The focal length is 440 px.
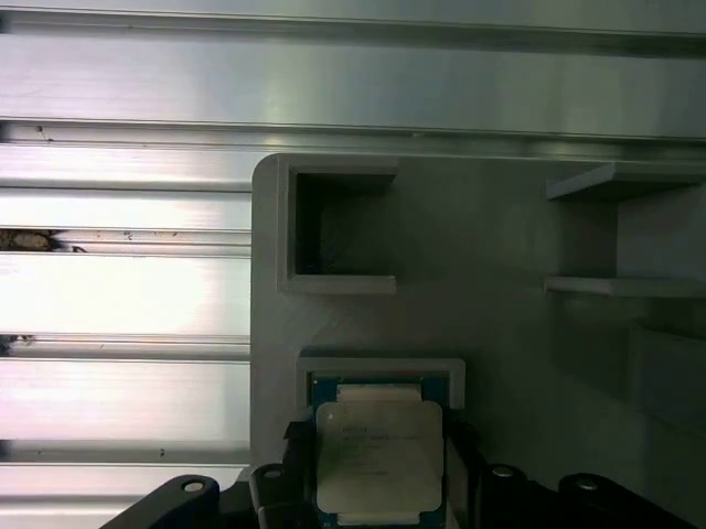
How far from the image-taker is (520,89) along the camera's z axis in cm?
16.4

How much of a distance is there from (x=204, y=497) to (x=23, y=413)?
11.3cm

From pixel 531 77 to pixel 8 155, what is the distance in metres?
0.20

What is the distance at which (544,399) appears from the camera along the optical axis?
16.2 cm

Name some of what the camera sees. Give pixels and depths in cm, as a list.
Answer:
- deeper square pocket (337, 234): 15.8 cm
- cpu (378, 454): 14.1 cm

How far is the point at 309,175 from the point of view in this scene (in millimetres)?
125

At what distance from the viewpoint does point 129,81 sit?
160mm

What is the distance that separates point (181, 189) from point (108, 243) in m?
0.03

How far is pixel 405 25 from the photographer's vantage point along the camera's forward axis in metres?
0.16

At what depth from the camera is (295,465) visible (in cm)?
11.4

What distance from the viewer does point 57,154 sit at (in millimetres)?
161

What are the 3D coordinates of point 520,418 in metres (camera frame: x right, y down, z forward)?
(0.063, 0.055, 0.162)

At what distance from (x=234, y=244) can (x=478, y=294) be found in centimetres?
9.2

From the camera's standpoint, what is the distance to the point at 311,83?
0.16 m

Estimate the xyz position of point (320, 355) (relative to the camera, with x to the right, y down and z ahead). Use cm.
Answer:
(-1.2, 3.1, 15.8)
